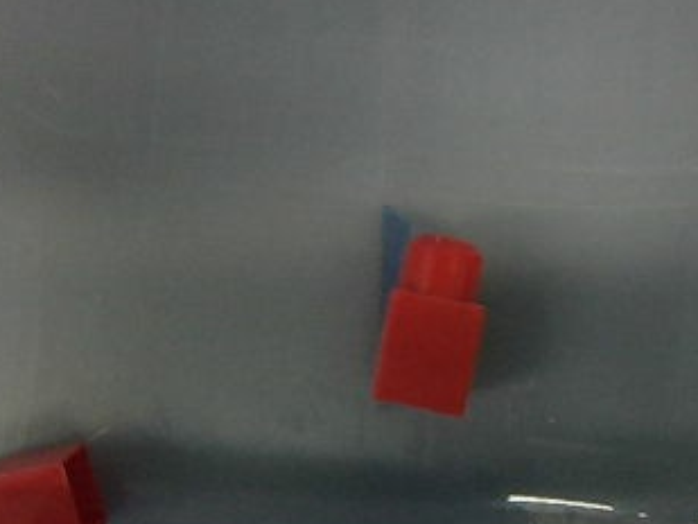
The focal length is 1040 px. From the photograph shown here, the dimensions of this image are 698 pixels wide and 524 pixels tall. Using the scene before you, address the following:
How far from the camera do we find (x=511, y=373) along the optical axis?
37.3 cm

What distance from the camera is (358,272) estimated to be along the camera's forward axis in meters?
0.373

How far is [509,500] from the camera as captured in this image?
37.4cm

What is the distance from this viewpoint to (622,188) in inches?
14.60

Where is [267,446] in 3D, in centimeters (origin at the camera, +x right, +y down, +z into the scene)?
(-2.9, 6.6, 37.4)

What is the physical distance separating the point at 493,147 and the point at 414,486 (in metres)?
0.125

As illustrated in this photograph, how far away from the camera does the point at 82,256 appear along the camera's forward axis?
37.3 centimetres

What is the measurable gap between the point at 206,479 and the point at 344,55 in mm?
158

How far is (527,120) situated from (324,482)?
14.8cm

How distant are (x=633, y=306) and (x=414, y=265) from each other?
8.6 cm

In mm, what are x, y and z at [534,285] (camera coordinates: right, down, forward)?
(66, 8, 372)

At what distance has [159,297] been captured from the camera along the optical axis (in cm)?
37.3

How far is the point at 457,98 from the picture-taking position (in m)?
0.371

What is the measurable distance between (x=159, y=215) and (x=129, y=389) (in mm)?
62

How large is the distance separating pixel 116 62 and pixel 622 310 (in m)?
0.197

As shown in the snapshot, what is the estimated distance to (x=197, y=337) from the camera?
374 mm

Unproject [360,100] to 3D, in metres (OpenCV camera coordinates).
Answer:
(0.004, -0.056, 0.371)

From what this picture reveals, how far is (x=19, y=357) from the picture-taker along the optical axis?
14.74 inches
